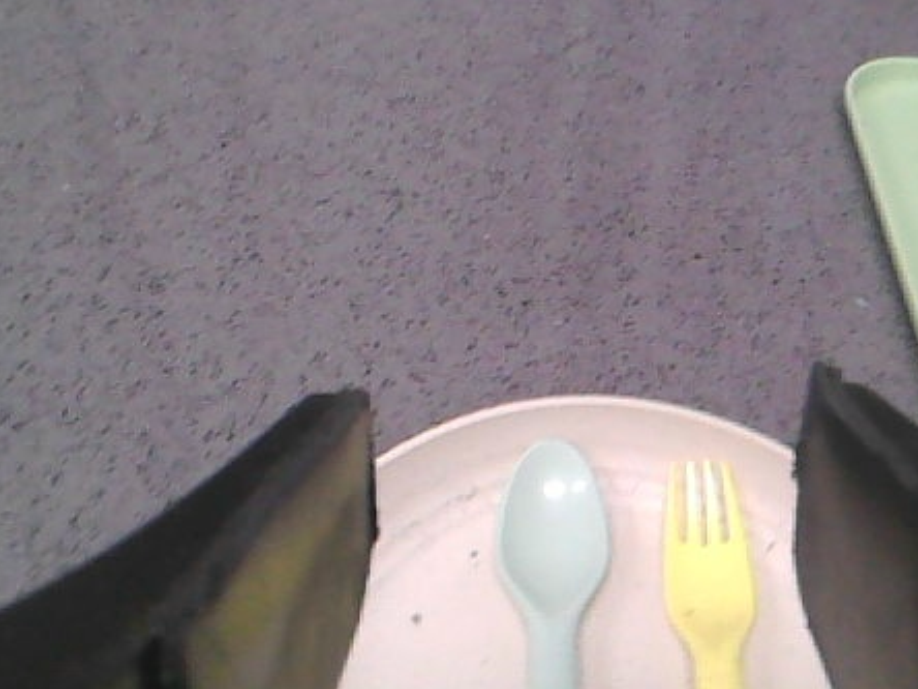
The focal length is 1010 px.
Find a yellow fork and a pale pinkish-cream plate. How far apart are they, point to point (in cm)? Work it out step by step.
Yellow fork: at (708, 596), depth ~ 29.0 cm
Pale pinkish-cream plate: at (460, 561), depth ~ 30.1 cm
Difference across the image ~ 7.2 cm
Depth difference = 30.1 - 29.0 = 1.1 cm
Distance = sqrt(difference across the image**2 + depth difference**2) = sqrt(7.2**2 + 1.1**2) = 7.3 cm
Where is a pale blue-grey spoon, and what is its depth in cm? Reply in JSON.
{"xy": [548, 561], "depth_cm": 29.4}
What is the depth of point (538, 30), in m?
0.509
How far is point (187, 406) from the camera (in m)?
0.333
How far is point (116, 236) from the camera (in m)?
0.386
